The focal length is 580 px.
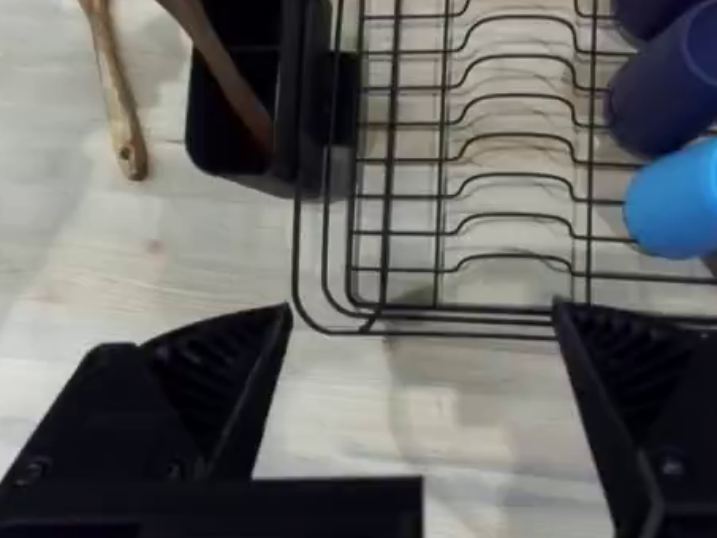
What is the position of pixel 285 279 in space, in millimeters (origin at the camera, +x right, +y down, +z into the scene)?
(-55, 8, 453)

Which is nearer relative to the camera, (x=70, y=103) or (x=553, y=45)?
(x=553, y=45)

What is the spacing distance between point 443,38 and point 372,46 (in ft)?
0.18

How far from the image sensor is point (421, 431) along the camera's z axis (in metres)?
0.43

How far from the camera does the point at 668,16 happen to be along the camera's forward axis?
0.36 m

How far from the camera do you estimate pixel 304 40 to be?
358mm

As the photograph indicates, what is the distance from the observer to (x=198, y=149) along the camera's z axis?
34.0cm

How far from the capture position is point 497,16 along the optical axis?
437 millimetres

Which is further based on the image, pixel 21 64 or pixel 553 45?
pixel 21 64

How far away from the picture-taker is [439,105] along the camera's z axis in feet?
1.45

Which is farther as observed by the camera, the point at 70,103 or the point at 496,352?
the point at 70,103

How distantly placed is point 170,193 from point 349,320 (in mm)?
174

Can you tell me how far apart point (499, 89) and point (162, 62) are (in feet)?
0.88

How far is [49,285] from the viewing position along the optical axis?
0.48 metres

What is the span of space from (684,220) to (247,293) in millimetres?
311

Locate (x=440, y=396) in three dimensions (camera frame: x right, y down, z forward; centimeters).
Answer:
(6.2, 9.6, 43.2)

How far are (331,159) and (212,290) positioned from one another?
13.8 centimetres

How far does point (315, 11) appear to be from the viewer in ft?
1.24

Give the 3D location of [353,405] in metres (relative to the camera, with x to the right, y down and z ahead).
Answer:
(-0.003, 0.104, 0.442)

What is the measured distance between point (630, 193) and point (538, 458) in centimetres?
20.3

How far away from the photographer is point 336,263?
1.465 ft
